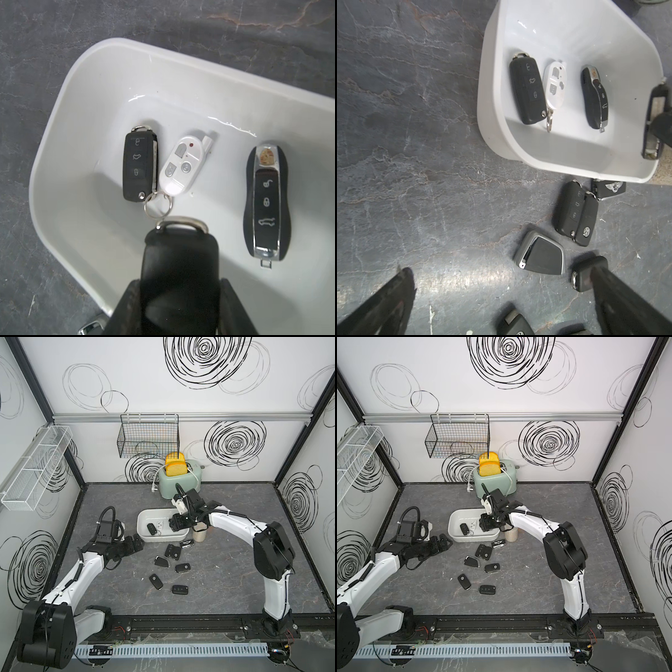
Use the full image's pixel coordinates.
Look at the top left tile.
line length pixel 305,99 to the chrome-edged black fob seen at 267,204 - 70 mm
line length pixel 63,150 to the white fob seen at 184,166 - 117 mm
line length pixel 199,46 to the black flip key seen at 139,168 - 125 mm
line length pixel 36,110 to pixel 237,331 - 342 mm
line length pixel 81,68 to pixel 219,35 - 129 mm
the black flip key seen at 139,168 distance from lens - 196 mm
pixel 219,35 compared to the chrome-edged black fob seen at 267,204, nearer - The chrome-edged black fob seen at 267,204
